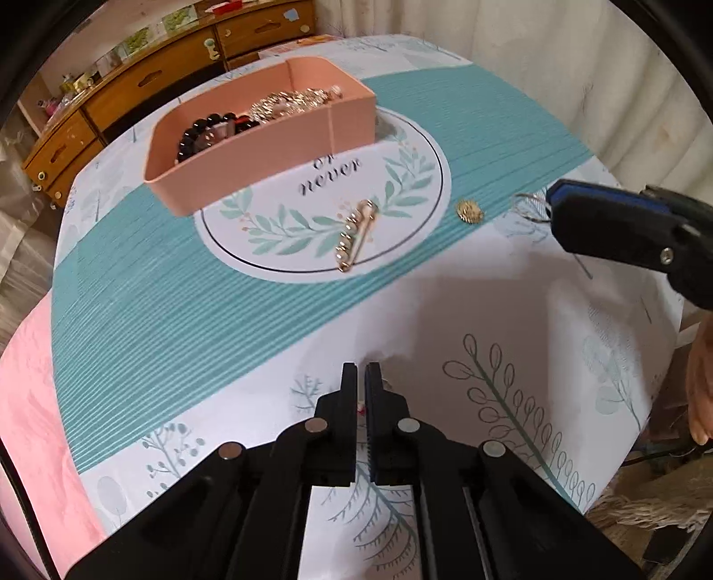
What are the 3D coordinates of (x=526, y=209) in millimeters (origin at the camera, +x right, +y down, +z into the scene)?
(136, -74, 178)

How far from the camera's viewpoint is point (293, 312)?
0.153m

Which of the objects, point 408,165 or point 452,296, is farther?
point 408,165

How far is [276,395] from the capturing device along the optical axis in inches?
5.39

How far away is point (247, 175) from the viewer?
0.177m

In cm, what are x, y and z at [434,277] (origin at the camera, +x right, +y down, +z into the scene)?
(4.7, -1.5, 15.8)

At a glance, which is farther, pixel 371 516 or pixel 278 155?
pixel 278 155

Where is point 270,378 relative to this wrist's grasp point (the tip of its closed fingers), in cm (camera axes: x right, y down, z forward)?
(-4.6, 0.6, 1.0)

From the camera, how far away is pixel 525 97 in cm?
25.4

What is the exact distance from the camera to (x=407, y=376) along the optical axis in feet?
0.459

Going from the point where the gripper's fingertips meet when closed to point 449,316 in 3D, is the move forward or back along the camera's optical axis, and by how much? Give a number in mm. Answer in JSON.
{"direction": "forward", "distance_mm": 20}

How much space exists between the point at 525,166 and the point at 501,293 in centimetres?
14.5

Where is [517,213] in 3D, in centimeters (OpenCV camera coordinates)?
(12.5, -6.9, 17.6)

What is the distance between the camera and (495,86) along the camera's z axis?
0.846 feet

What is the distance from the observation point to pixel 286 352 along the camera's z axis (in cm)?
14.5

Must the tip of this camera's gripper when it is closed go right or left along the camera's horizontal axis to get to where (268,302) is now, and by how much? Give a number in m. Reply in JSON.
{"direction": "left", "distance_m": 0.050}

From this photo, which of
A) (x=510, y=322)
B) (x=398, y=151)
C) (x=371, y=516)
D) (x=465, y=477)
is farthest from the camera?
(x=398, y=151)

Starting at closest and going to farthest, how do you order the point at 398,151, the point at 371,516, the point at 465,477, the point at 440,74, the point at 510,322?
the point at 465,477 < the point at 371,516 < the point at 510,322 < the point at 398,151 < the point at 440,74

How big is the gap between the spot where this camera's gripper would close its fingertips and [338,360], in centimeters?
1.6

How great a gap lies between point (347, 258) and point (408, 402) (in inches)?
3.51

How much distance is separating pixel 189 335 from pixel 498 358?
0.614ft

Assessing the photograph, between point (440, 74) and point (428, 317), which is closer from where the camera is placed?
point (428, 317)

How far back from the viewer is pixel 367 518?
11.4 centimetres

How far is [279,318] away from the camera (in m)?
0.151

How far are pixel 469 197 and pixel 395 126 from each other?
0.322 ft

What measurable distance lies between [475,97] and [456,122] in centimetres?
8.4

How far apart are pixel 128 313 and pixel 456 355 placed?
0.747 ft
